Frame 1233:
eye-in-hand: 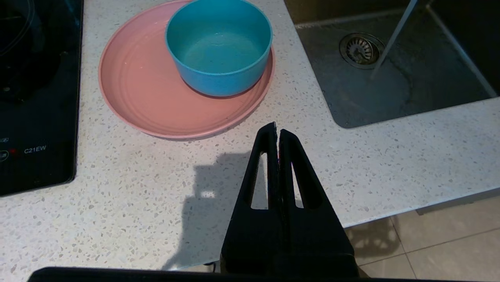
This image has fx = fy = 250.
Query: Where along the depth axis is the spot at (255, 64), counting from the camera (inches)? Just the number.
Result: 9.8
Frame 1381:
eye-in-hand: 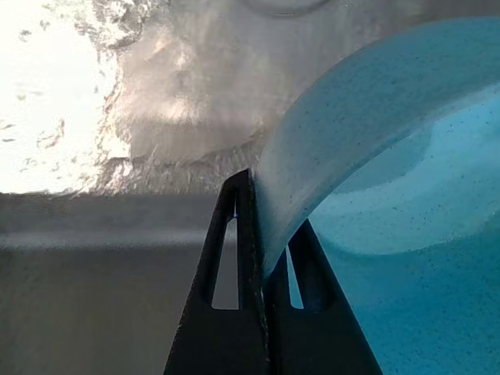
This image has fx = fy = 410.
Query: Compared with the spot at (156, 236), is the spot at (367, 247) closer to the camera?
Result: yes
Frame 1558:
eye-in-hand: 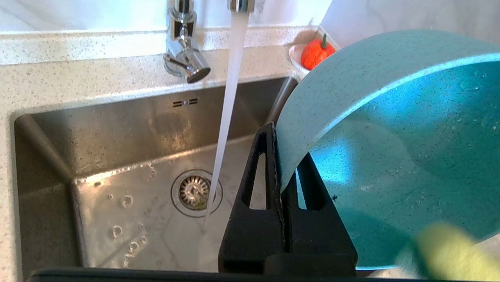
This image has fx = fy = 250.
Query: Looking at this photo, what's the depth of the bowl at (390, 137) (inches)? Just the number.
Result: 6.9
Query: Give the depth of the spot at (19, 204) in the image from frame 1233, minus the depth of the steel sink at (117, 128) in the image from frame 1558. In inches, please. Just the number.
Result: -8.9
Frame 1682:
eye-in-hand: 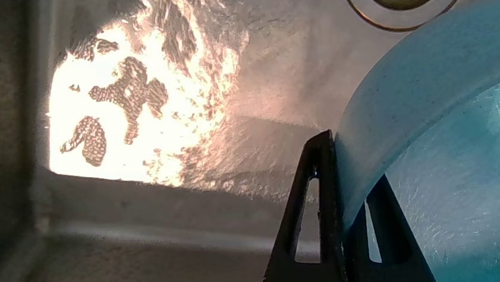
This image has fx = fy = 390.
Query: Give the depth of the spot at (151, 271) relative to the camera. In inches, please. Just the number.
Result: 11.9
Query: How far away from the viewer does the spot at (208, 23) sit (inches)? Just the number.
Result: 11.4
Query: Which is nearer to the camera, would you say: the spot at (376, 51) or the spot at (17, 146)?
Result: spot at (17, 146)
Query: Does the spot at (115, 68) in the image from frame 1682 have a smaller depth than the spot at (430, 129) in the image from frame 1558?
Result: no
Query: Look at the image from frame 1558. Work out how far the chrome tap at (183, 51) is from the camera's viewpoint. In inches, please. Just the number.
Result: 16.8
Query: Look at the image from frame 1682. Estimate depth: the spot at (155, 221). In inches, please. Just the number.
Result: 12.8
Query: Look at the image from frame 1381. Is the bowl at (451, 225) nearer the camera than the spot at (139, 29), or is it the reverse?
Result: bowl at (451, 225)
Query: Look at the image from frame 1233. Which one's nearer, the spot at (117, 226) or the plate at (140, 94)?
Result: spot at (117, 226)
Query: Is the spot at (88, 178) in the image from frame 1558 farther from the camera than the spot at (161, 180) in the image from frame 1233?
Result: yes
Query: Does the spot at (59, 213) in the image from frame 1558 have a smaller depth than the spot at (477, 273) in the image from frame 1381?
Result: no
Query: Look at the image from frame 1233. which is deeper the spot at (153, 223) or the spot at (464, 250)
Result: spot at (464, 250)
